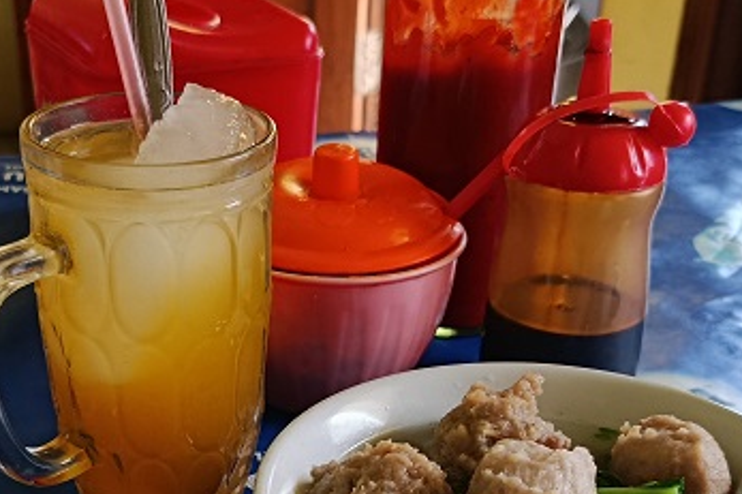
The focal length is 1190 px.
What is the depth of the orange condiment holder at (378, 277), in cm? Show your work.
Edge pixels: (334, 142), (334, 395)
Actual size ~ 10.2 cm
Size in the image = 395 - 142 = 253 px
Distance = focal length * actual size / size in the image = 1190 * 10.2 / 253 = 48.0 cm
